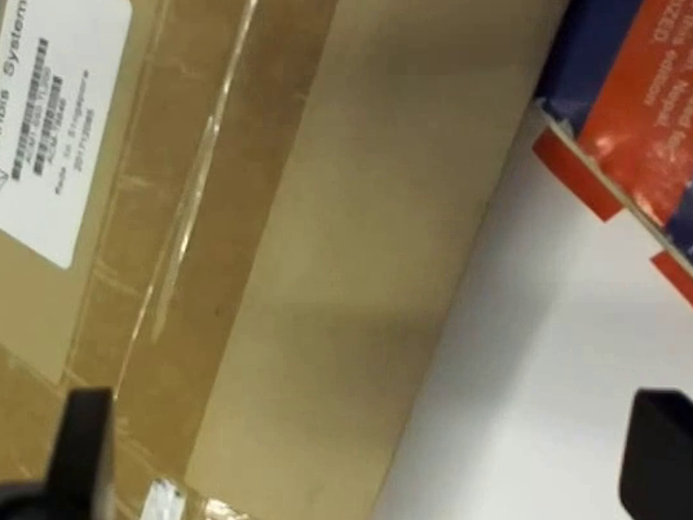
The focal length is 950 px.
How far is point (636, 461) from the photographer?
0.164 meters

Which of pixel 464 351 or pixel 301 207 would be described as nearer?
pixel 301 207

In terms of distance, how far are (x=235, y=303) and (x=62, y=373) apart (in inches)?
2.60

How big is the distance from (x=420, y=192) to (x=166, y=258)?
0.070m

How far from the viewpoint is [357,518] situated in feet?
0.775

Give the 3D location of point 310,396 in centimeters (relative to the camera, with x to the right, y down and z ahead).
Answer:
(-0.9, 3.4, 23.4)

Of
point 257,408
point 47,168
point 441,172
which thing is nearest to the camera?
point 441,172

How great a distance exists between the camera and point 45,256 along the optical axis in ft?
0.879

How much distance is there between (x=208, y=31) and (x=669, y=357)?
0.147 metres

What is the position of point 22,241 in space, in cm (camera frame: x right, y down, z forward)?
(-9.6, -0.6, 27.2)

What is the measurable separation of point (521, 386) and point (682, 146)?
9.1 centimetres

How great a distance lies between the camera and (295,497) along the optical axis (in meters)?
0.239

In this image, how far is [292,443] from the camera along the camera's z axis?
23.7 centimetres

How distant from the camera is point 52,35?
0.260m

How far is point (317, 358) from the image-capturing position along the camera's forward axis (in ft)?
0.761

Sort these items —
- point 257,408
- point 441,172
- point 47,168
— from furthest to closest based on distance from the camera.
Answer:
1. point 47,168
2. point 257,408
3. point 441,172

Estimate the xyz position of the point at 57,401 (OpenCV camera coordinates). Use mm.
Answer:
(-85, 42, 269)

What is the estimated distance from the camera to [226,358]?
0.789ft

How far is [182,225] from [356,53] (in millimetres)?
62

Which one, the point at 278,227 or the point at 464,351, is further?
the point at 464,351

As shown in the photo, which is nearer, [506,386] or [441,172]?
[441,172]

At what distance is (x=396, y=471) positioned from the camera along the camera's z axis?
0.300 meters

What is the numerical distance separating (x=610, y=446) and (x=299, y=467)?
0.092 m
